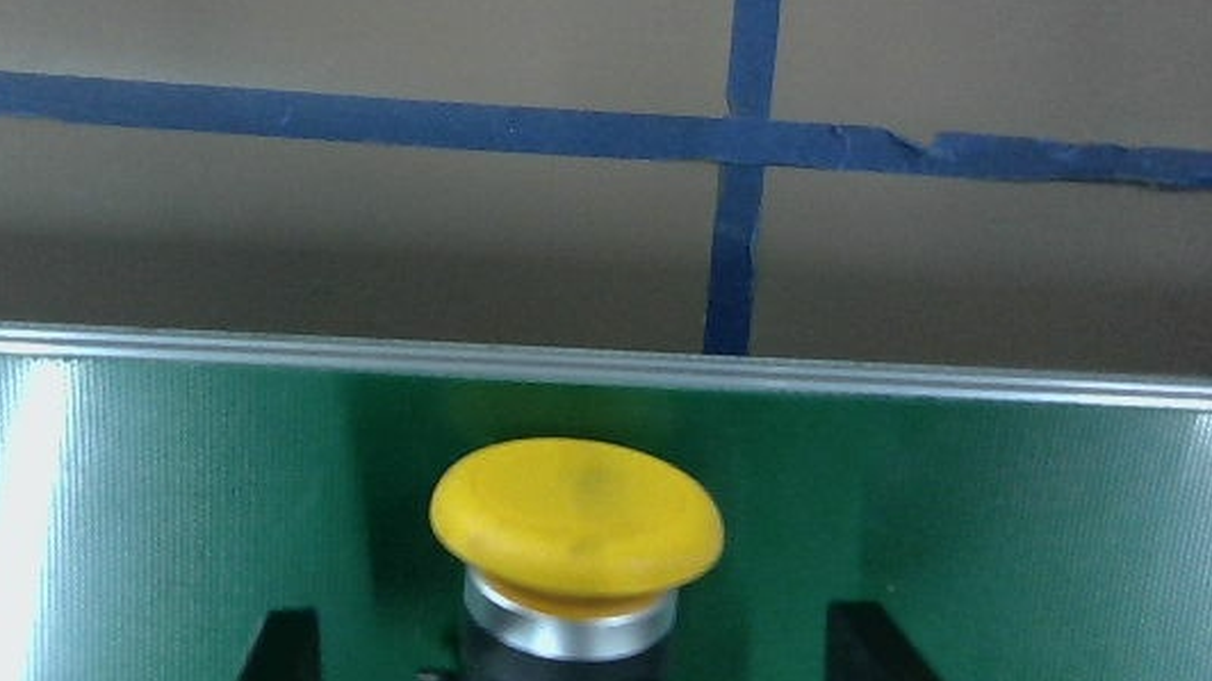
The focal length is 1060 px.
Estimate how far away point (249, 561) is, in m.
0.168
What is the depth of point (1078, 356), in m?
0.236
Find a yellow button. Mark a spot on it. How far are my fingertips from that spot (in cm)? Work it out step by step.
Where the fingertips would meet: at (567, 645), depth ≈ 16.0 cm
Yellow button: at (579, 524), depth ≈ 14.8 cm
Ahead = object depth - fingertip depth = 14.8 - 16.0 = -1.2 cm
Right of the fingertips ≈ 0.1 cm
Down from the fingertips ≈ -2.1 cm
Distance = √(ahead² + right² + down²) = √((-1.2)² + 0.1² + (-2.1)²) = 2.4 cm
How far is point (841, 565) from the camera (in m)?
0.169
